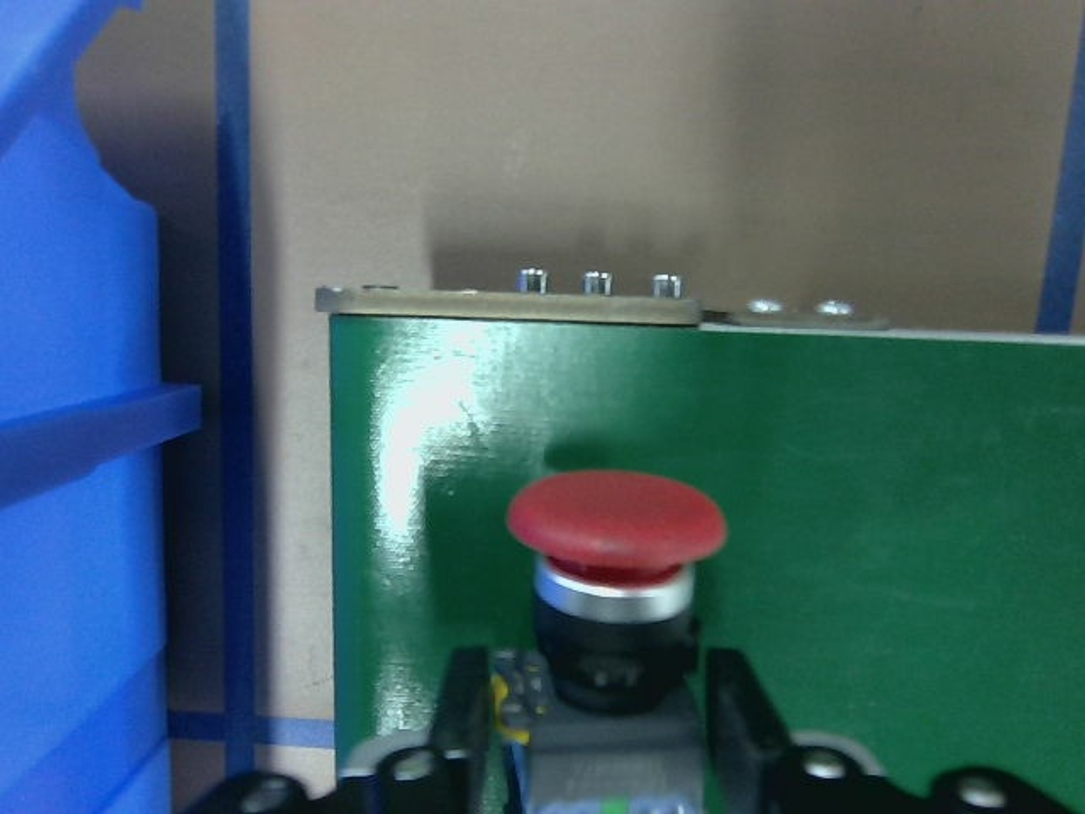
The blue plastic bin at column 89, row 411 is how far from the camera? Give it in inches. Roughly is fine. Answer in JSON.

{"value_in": 7}

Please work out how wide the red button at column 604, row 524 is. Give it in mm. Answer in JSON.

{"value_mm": 40}

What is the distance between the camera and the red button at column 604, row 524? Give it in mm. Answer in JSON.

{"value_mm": 139}

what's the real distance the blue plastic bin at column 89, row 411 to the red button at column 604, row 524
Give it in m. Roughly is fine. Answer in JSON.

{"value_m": 0.13}

